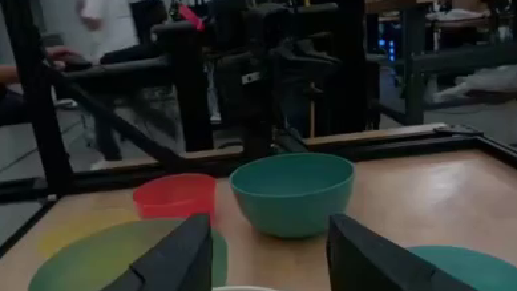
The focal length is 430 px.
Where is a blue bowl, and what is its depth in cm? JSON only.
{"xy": [302, 177], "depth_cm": 60.8}
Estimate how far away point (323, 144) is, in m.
0.805
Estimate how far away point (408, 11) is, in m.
2.213
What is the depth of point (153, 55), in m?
1.189
